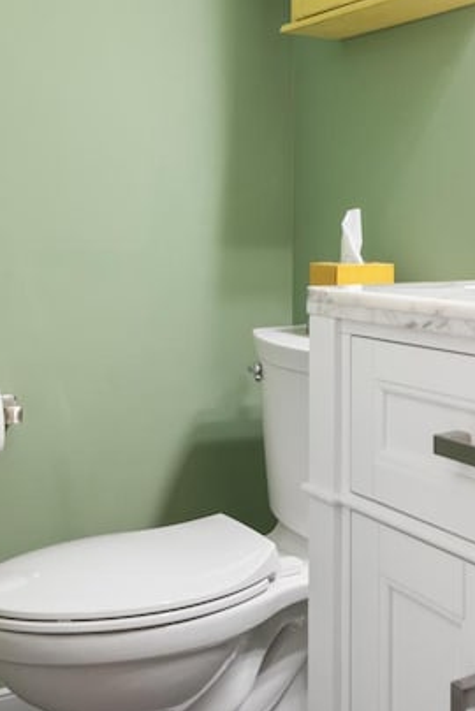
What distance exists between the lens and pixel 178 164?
2.23 m

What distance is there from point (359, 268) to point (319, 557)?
2.36 feet

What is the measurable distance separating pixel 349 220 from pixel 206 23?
0.66m

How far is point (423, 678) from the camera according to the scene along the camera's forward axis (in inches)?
39.7

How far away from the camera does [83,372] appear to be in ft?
7.13

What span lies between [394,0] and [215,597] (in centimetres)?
102

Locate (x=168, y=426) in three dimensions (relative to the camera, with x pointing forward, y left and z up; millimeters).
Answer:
(2277, 144, -148)

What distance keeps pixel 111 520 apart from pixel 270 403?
474 millimetres

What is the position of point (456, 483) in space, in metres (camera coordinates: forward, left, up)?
(0.95, -0.20, -0.12)

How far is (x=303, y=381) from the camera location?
6.15ft

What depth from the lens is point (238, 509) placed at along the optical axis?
2388 millimetres

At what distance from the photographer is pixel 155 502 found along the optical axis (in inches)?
89.9

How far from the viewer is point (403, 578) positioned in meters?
1.04

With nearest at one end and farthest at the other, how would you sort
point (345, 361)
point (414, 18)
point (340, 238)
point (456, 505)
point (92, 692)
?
point (456, 505) → point (345, 361) → point (92, 692) → point (414, 18) → point (340, 238)

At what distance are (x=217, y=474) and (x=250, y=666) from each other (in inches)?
23.7

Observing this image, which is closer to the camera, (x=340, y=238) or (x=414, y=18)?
(x=414, y=18)

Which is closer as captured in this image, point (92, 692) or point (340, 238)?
point (92, 692)

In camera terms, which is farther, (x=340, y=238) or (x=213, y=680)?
(x=340, y=238)

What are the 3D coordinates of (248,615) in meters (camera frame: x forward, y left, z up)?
(1.65, -0.02, -0.40)

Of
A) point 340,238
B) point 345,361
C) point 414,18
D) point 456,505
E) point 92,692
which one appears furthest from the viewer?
point 340,238

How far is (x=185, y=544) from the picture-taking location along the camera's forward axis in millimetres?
1779

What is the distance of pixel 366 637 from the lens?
1108 mm

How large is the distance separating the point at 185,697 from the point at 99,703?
0.13 meters
